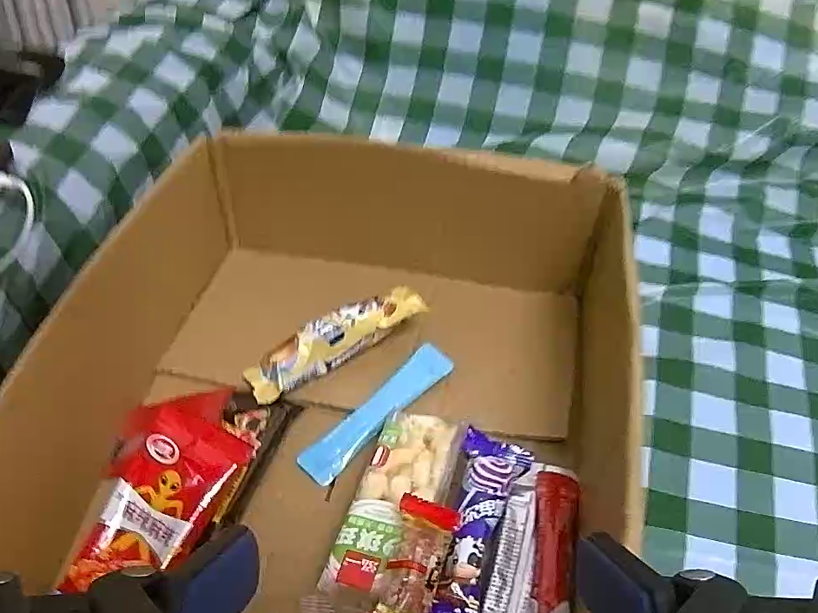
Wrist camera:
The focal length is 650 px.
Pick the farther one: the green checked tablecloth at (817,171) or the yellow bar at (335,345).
the green checked tablecloth

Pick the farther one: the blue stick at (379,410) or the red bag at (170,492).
the blue stick

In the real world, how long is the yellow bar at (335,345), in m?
approx. 0.121 m

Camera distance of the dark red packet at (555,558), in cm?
approx. 30.1 cm

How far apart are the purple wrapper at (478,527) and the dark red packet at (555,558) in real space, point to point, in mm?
approx. 41 mm

